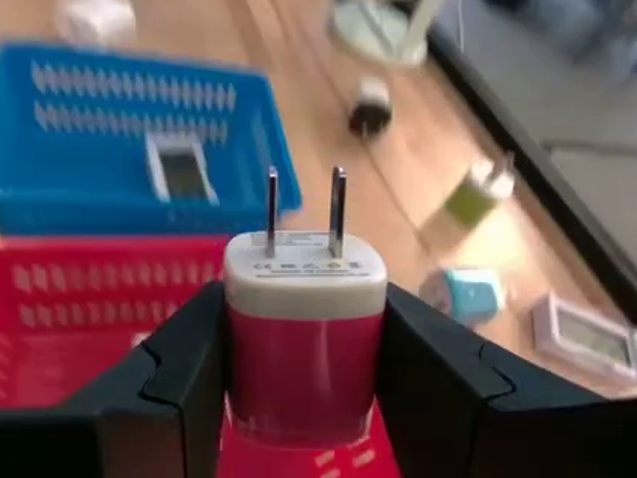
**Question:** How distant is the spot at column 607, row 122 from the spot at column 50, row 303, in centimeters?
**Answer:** ~290.4 cm.

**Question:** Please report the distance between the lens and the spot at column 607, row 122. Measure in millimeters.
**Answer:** ~2588 mm.

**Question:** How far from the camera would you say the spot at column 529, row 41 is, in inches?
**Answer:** ~114.1 in.

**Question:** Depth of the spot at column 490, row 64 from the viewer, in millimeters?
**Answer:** ~2559 mm.

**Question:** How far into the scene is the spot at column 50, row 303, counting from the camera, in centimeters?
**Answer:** ~19.7 cm.

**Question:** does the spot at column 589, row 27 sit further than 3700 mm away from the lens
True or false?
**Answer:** False.

